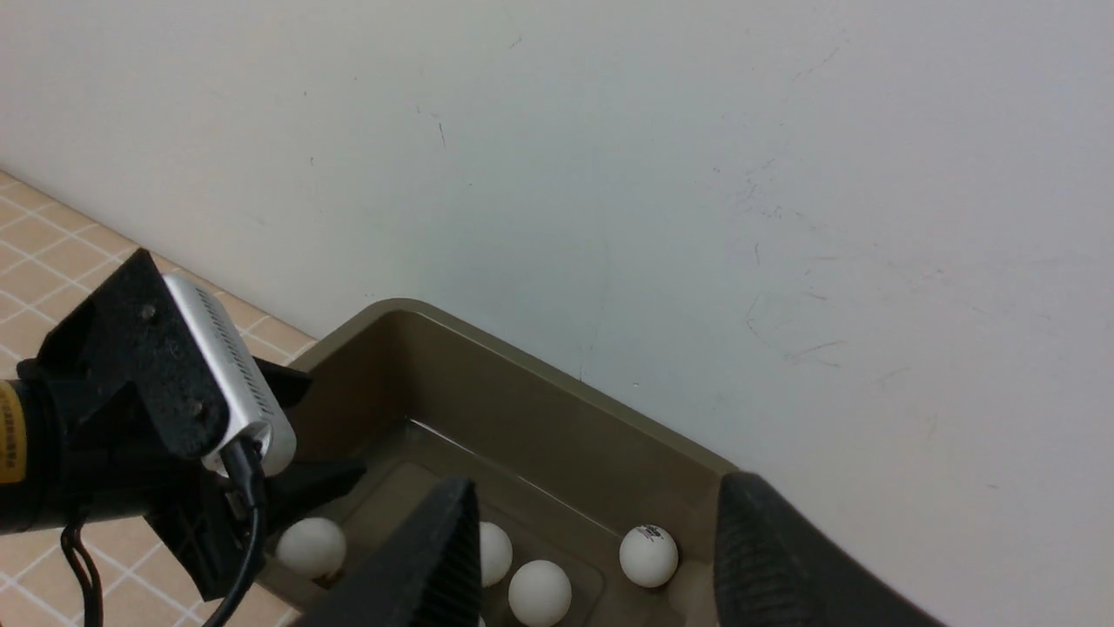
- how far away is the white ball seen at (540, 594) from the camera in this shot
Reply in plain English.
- Close to 19 inches.
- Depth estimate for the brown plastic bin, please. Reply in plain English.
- Roughly 24 inches from the viewpoint.
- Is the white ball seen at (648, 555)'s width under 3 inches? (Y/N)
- Y
